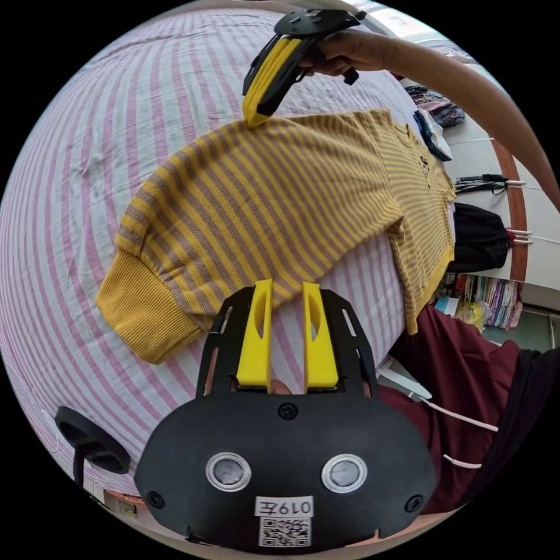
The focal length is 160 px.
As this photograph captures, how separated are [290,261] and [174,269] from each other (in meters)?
0.13

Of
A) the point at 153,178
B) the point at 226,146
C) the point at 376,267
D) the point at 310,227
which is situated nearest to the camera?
the point at 153,178

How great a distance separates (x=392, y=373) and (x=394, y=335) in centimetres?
161.0

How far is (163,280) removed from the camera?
0.14 meters

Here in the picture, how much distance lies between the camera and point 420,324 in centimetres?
42.9

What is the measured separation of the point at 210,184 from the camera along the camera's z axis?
150 millimetres

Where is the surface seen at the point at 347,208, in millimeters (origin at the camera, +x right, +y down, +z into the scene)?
(110, -124, 245)

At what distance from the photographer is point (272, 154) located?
17.7 centimetres

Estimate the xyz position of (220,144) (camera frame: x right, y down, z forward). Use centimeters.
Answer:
(-7.0, -15.8, 14.0)

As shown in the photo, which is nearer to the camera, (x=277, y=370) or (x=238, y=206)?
(x=238, y=206)

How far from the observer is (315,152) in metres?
0.21

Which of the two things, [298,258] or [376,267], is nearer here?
[298,258]

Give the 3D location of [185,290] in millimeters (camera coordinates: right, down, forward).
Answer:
(-93, 8, 142)

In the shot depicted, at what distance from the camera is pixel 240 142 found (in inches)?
6.00

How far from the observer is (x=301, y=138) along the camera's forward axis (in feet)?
0.63

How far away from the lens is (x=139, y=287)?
0.12 metres

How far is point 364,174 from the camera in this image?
260 millimetres

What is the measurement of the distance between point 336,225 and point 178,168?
0.718 ft

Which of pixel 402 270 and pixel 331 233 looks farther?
pixel 402 270

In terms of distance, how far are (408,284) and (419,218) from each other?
9.21 inches

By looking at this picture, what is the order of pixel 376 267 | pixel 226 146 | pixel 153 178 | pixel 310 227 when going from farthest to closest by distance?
pixel 376 267
pixel 310 227
pixel 226 146
pixel 153 178

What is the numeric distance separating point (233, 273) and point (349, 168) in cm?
27.4

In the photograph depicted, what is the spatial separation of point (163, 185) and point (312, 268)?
197mm
